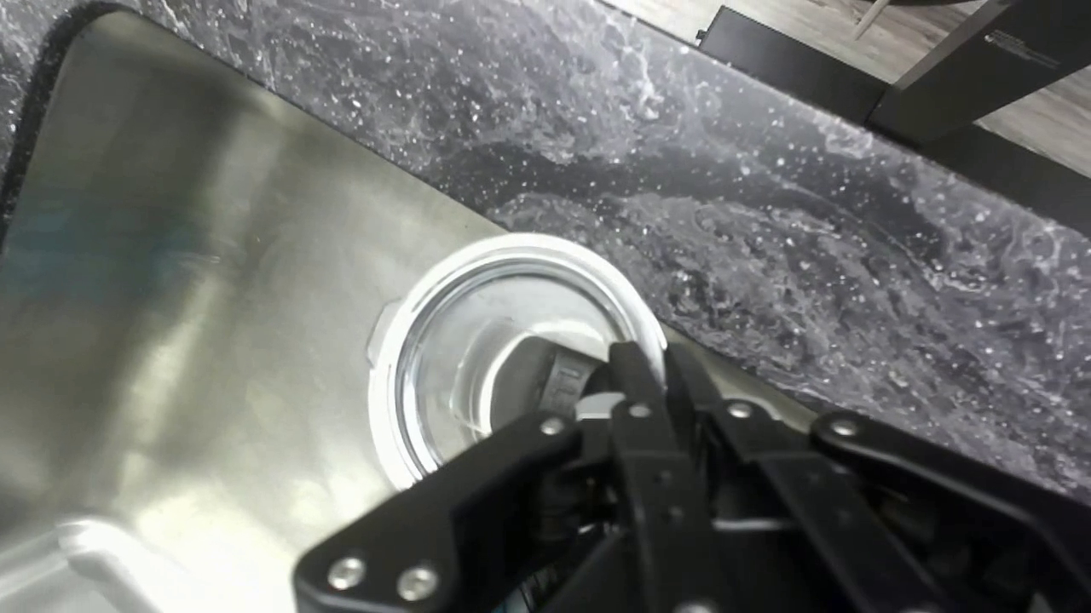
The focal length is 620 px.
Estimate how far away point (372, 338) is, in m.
0.41
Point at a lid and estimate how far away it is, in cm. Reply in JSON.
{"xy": [509, 322], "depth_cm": 19.4}
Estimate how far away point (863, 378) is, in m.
0.20
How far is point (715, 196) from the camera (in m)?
0.20
